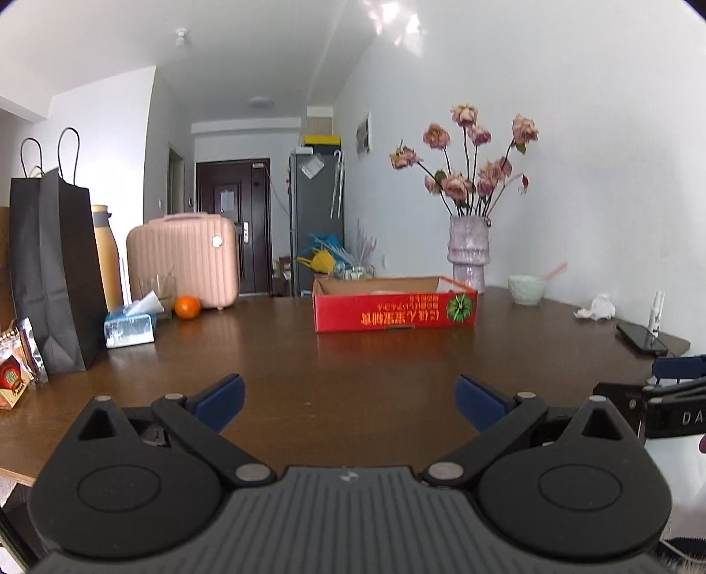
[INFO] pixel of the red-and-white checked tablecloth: Not in the image
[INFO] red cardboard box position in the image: (394,307)
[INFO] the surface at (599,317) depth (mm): 607
